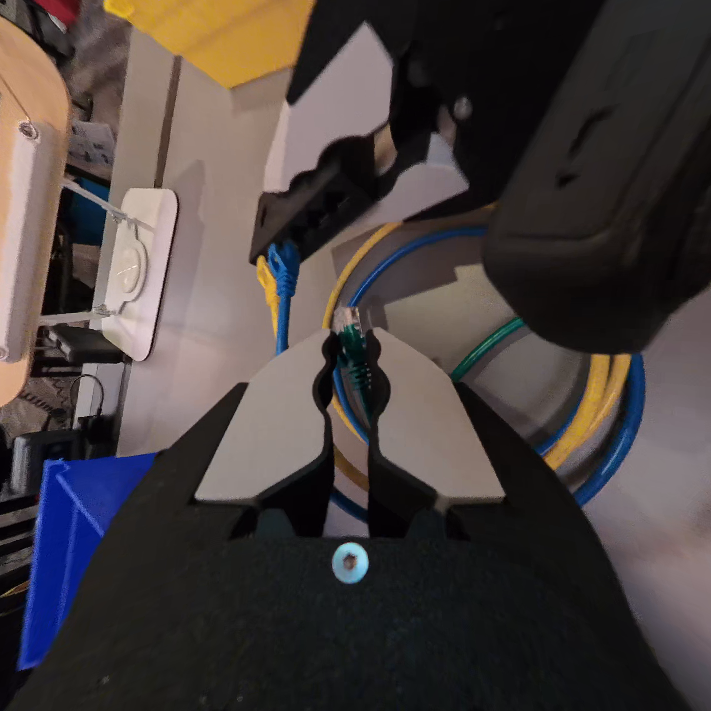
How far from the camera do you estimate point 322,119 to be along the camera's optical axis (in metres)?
0.116

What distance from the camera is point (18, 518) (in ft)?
8.167

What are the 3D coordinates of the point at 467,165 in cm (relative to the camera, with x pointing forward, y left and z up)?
(12.1, -4.5, 7.7)

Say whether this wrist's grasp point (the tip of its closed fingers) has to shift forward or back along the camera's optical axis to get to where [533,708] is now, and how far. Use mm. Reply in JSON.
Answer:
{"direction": "back", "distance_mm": 107}

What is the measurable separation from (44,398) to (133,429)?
2836mm

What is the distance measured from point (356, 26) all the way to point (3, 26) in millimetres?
355

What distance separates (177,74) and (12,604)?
1.368 metres

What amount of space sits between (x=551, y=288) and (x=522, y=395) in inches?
5.46

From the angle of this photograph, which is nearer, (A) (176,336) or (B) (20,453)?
(A) (176,336)

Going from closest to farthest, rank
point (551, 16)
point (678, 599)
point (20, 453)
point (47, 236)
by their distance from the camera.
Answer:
1. point (551, 16)
2. point (678, 599)
3. point (47, 236)
4. point (20, 453)

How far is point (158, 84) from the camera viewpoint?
40.9cm

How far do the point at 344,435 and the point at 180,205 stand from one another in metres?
0.353

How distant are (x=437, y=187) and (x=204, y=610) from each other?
6.17 inches

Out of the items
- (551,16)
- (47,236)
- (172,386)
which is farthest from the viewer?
(172,386)

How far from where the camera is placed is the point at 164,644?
41 mm

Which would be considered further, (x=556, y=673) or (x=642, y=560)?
(x=642, y=560)

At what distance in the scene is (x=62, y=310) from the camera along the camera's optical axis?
54.14 inches

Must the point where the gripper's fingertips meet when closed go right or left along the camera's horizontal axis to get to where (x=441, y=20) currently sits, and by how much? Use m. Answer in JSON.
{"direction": "right", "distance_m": 0.025}

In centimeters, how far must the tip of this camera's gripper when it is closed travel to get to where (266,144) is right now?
25.5

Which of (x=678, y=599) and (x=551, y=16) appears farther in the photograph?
(x=678, y=599)

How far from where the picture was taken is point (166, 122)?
39.3 centimetres

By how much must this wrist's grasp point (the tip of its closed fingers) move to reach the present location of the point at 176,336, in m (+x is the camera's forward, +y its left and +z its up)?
(0.220, 0.217, 0.013)

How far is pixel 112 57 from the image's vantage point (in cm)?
223.7

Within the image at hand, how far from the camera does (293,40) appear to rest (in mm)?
241

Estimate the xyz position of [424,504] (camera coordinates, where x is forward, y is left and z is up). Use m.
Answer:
(0.065, -0.015, -0.032)

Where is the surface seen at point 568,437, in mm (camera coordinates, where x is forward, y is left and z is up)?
(135, -97, -37)

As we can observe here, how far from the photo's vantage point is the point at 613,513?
0.143 meters
